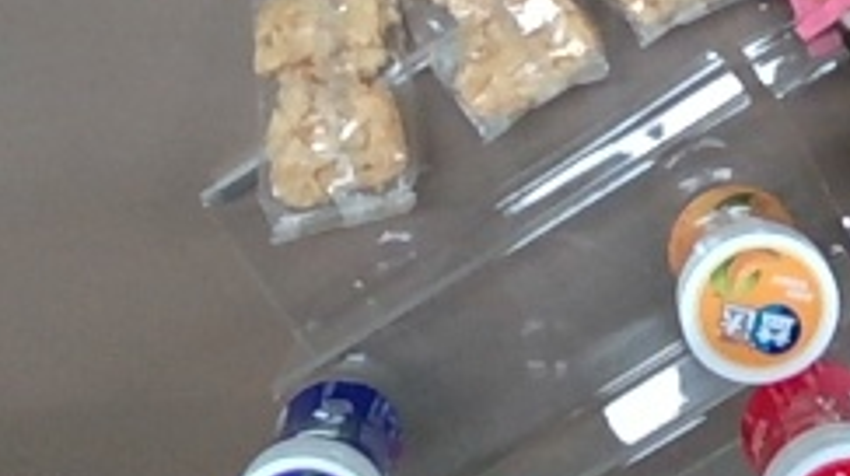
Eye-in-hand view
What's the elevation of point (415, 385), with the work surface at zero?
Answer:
0.000 meters.
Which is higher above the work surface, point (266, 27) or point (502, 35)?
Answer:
Point (502, 35).
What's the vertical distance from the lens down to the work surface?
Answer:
0.614 meters.
